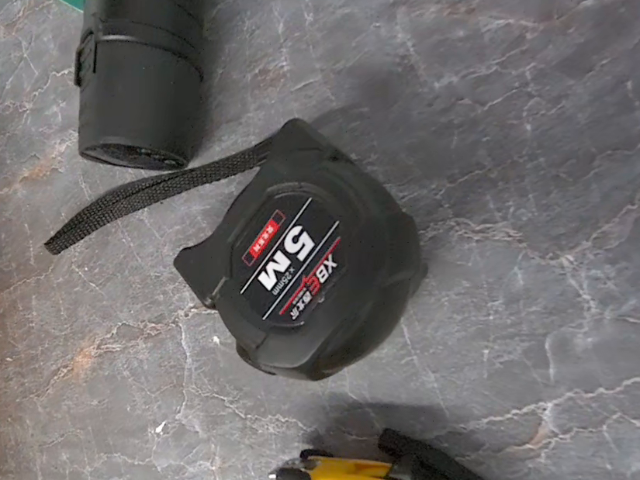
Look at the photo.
which is deeper pixel (296, 461) or pixel (345, 183)
Use a full sentence.
Of pixel (296, 461) and pixel (345, 183), the one farther from the camera is pixel (296, 461).
Where along the depth axis is pixel (142, 53), counting from the camera in centimeters? Use a full sentence.
The estimated depth of pixel (142, 53) from the camera is 19.0 centimetres.
i need the depth for pixel (510, 312)
Answer in centimeters. Use a full sentence.
The camera sees pixel (510, 312) at a depth of 18.7 centimetres.
Are the camera and pixel (247, 416) more than 50 centimetres apart? (Y/N)
N
What distance separates pixel (144, 50) from the camera in centimeters? Use a full sentence.
The image puts pixel (144, 50) at a depth of 19.0 centimetres.
